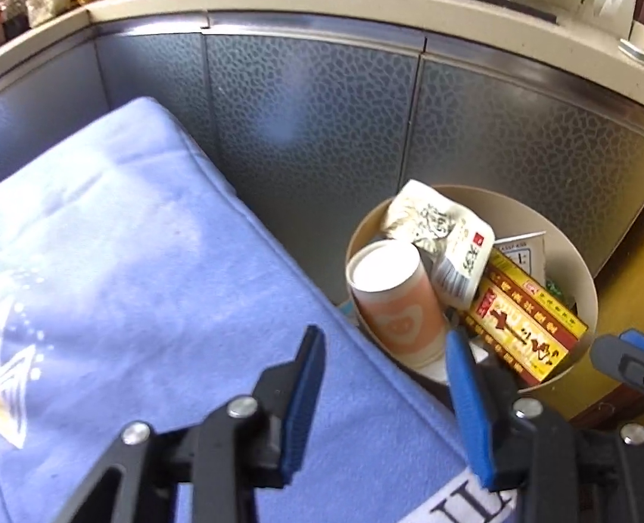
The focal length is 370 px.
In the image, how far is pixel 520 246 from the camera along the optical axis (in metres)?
0.247

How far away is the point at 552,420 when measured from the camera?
2.54 inches

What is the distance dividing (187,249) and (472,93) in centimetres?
38.5

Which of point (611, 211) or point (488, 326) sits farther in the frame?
point (611, 211)

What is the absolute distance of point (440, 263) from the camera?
26.1 cm

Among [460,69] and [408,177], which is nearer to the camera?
[460,69]

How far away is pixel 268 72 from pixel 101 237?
16.04 inches

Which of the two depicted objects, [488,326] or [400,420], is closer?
[400,420]

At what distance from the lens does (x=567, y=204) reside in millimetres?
430

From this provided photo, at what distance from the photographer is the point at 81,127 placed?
2.334 ft

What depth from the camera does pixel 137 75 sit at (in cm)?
64.9

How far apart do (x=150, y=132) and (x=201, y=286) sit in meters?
0.204

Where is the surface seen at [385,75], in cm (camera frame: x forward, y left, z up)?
(44.1, -7.8, 24.8)

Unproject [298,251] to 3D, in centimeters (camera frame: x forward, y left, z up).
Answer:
(80.8, 5.1, 2.3)

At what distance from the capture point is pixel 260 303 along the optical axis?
19.7 cm

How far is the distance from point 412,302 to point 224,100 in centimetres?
52.9

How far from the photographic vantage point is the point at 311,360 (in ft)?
0.335

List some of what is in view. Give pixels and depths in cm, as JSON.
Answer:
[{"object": "round tan waste bin", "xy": [587, 287], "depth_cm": 25.3}, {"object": "grey cabinet fronts", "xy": [313, 114], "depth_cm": 54.1}, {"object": "yellow-and-red carton", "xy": [521, 326], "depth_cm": 22.2}, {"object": "crumpled white packet", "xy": [444, 239], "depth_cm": 25.4}, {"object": "pink paper cup", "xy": [399, 302], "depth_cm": 24.2}, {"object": "blue cloth", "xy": [98, 305], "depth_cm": 19.5}]
